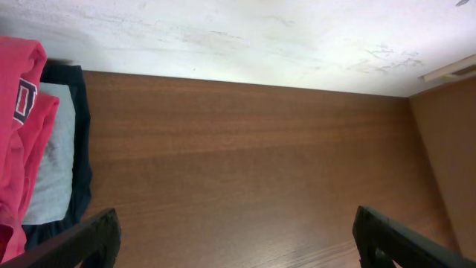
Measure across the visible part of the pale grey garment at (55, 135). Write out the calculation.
Real span ≈ 16.6 cm
Edges: (45, 222), (62, 84)
Span in the image = √((62 - 45)² + (222 - 84)²) = 139 px
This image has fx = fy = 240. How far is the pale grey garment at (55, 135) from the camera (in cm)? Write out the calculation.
Depth = focal length × real span / span in the image = 240 × 16.6 / 139 = 28.7 cm
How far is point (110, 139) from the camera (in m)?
0.382
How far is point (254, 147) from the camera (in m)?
0.515
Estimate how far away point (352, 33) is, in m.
0.427
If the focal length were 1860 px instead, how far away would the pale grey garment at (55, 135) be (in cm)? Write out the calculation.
Depth = focal length × real span / span in the image = 1860 × 16.6 / 139 = 222.1 cm
